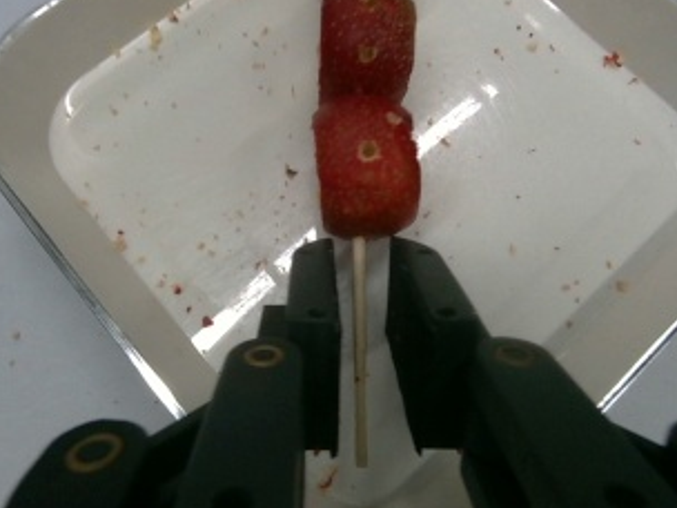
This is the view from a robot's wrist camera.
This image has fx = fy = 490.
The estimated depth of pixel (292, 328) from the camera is 0.07 m.
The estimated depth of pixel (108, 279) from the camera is 0.11 m.
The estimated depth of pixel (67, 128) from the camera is 0.12 m.
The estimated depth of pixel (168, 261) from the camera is 0.12 m.
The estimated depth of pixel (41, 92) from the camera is 0.12 m.
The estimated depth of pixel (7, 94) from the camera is 0.11 m.
